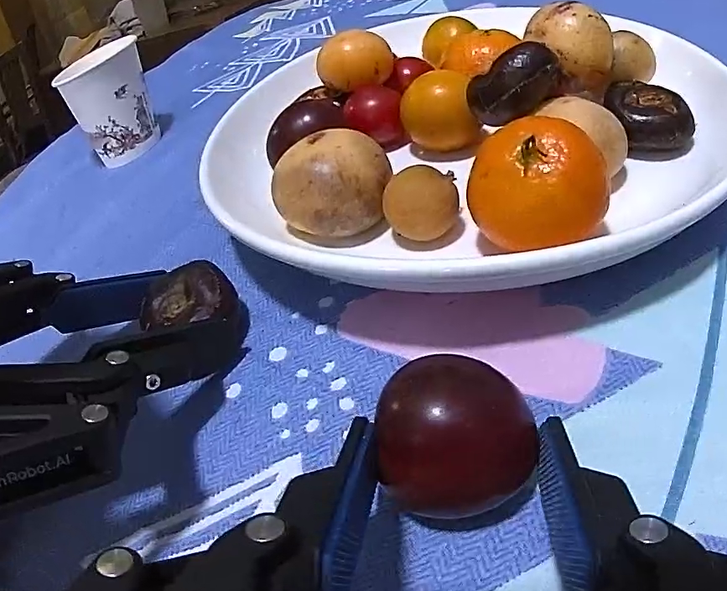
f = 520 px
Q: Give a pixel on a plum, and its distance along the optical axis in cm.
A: (457, 452), 11 cm
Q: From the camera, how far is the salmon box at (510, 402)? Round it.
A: Not in frame
